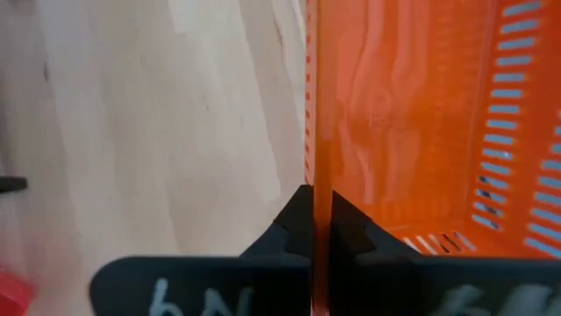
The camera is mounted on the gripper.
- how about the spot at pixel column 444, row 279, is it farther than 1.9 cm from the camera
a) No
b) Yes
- b
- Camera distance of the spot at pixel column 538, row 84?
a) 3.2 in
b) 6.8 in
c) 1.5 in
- b
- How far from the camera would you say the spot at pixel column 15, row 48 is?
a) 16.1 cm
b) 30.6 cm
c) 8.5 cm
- b
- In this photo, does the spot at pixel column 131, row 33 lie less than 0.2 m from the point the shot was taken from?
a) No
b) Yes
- a
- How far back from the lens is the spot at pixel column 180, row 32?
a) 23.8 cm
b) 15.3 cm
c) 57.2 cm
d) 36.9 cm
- d
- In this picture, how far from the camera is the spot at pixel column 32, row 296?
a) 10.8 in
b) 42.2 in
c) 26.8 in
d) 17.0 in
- a
